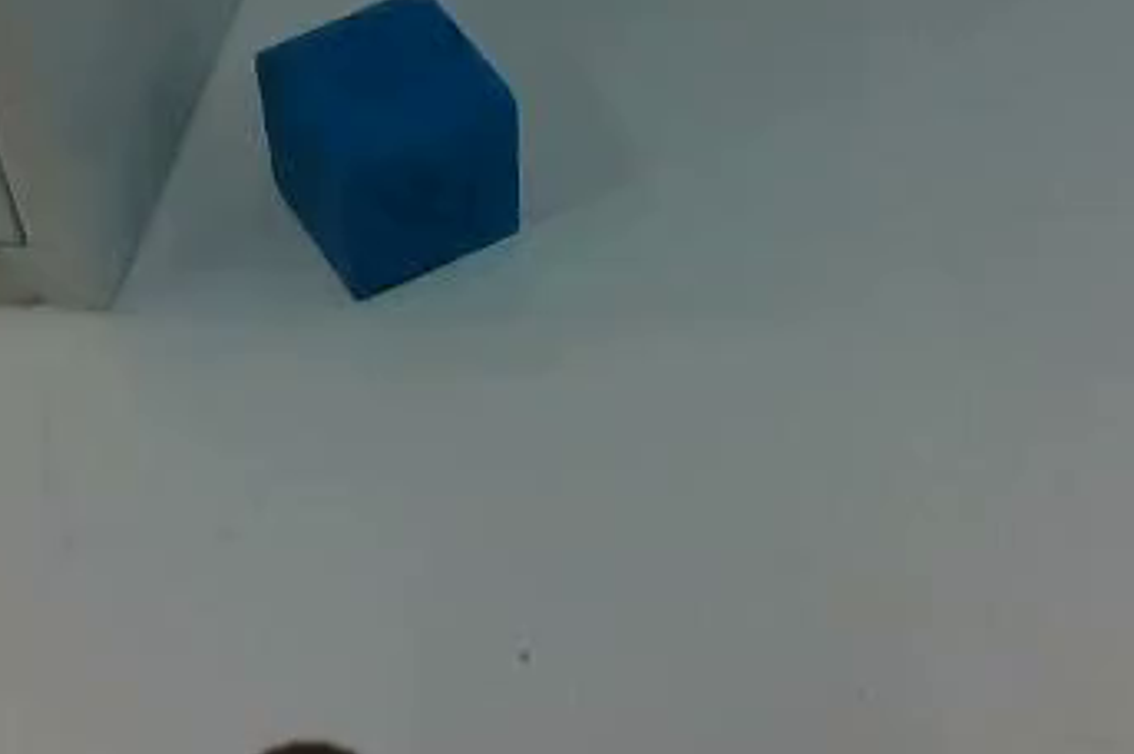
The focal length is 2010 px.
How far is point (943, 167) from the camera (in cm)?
53.4
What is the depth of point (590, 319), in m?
0.51
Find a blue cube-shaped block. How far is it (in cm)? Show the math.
Position in the image: (395, 137)
Edges: (343, 20), (447, 263)
Size in pixels = √((447 − 343)² + (263 − 20)²) = 264 px
True size ≈ 6.7 cm
Depth = focal length × true size ÷ size in pixels = 2010 × 6.7 ÷ 264 = 51.0 cm
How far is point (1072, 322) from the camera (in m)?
0.50
